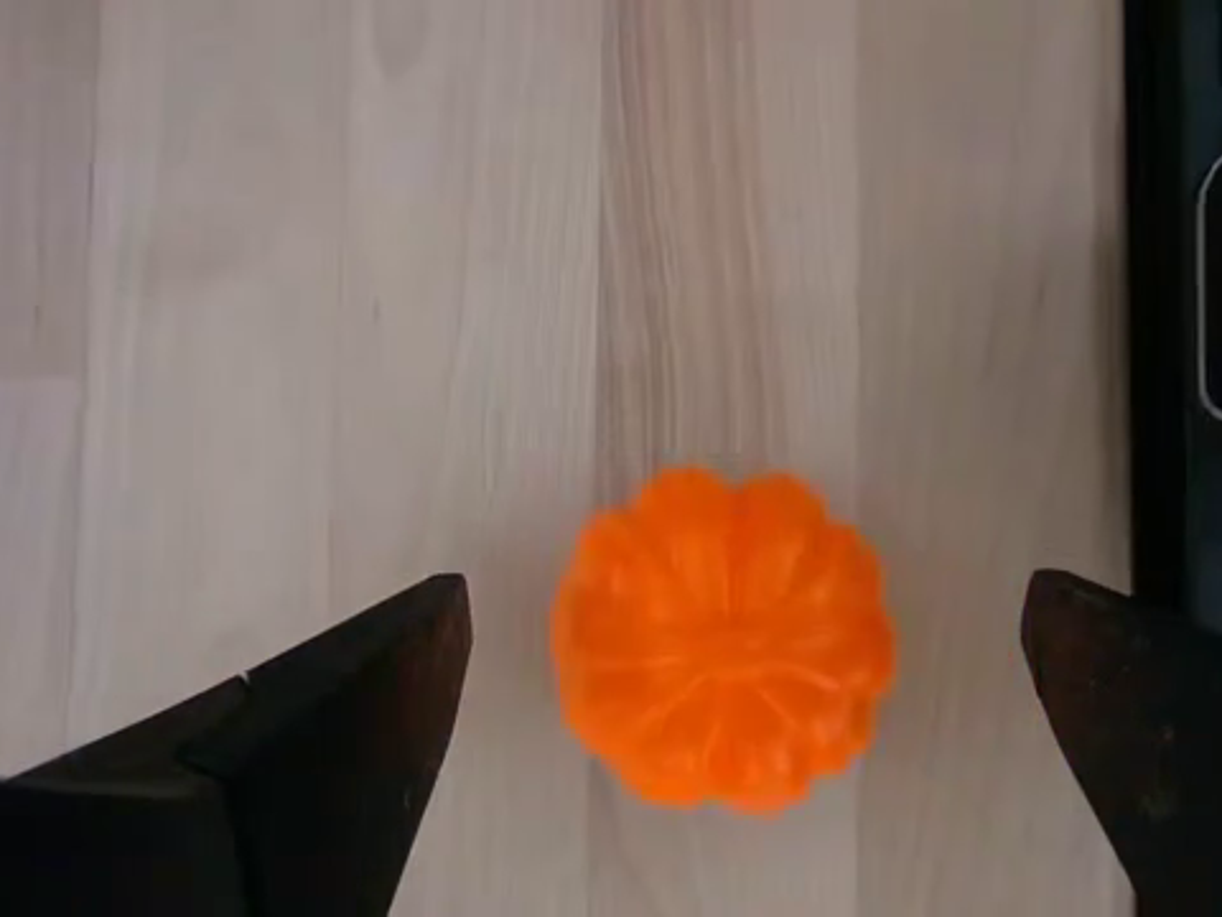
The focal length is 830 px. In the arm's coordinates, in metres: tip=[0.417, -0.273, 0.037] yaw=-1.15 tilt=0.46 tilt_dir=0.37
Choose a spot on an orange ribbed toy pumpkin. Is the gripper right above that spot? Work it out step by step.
Orange ribbed toy pumpkin: at (724, 648)
Where the gripper would land: (725, 610)
Gap right in the image ≈ 0.000 m
Gap up in the image ≈ -0.004 m
Image right, in the arm's axes = (cos(yaw), sin(yaw)) = (cos(-1.15), sin(-1.15)) = (0.408, -0.913)
Image up, in the arm's axes = (-sin(yaw), cos(yaw)) = (0.913, 0.408)
Move = gap right × image right + gap up × image up = 0.000 × (0.408, -0.913) + (-0.004) × (0.913, 0.408) = (-0.004, -0.002) m
New position = tip + move = (0.417, -0.273) + (-0.004, -0.002) = (0.413, -0.275) m
Length of the move = √((-0.004)² + (-0.002)²) = 0.004 m
Lined up (within 0.02 m)? 0.004 < 0.02, so yes
